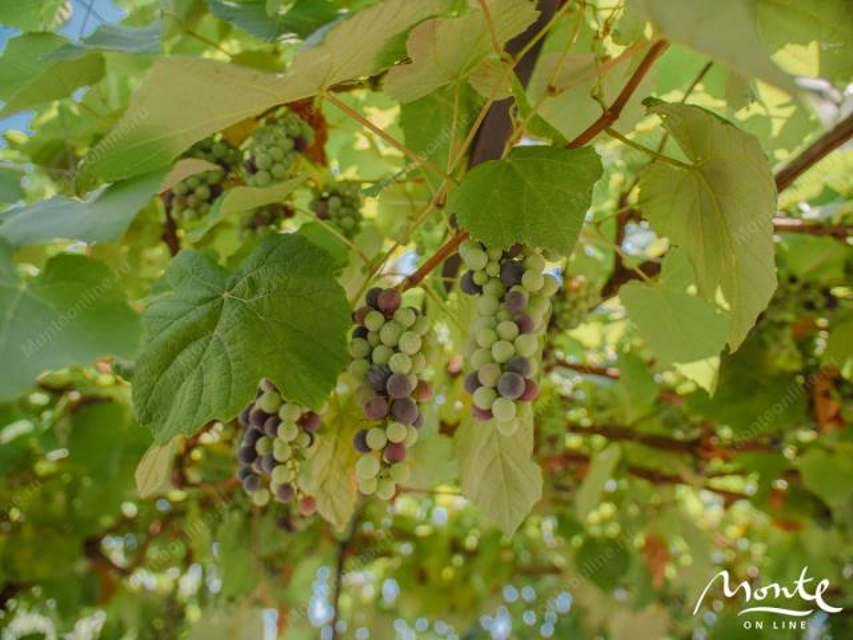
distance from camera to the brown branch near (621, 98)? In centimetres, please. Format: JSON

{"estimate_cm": 73.6}

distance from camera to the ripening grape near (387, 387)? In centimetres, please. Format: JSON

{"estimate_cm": 74.0}

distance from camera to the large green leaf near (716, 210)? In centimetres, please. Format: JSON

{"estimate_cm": 75.9}

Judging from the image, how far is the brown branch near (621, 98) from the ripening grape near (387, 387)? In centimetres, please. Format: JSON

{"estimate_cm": 23.3}

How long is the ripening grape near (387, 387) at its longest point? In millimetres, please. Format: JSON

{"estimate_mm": 132}

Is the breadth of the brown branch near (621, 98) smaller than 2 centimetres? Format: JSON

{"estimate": true}

